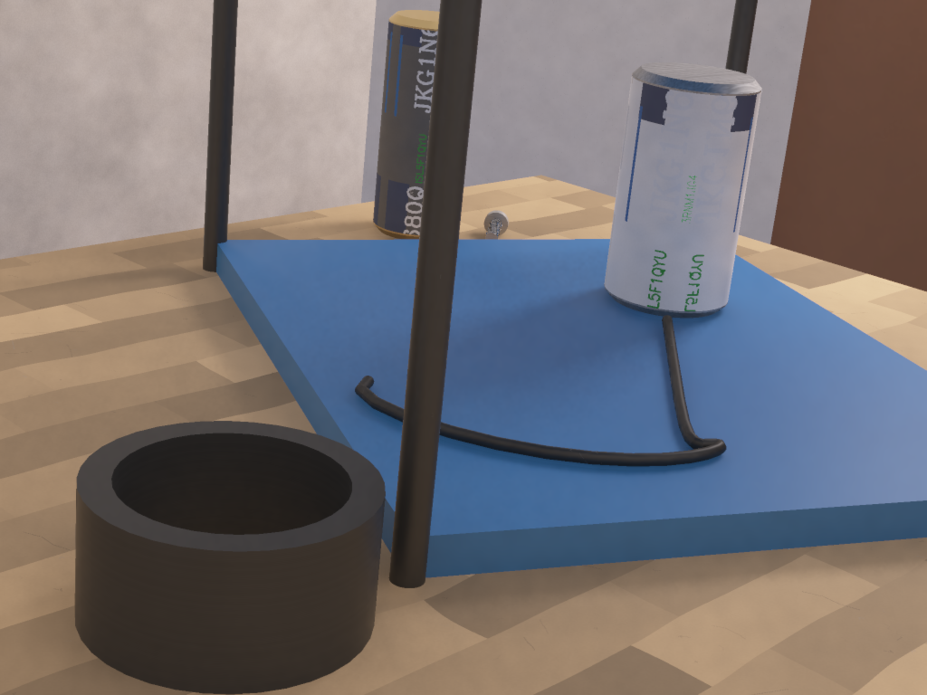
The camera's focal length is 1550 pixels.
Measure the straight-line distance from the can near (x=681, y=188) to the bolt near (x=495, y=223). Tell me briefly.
It's about 209 millimetres.
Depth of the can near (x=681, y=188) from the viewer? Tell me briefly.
The depth is 776 millimetres.
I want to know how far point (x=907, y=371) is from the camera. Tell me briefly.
It's 757 millimetres away.
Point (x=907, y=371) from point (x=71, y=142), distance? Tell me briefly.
That's roughly 615 millimetres.
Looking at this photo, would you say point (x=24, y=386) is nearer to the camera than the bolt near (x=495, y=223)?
Yes.
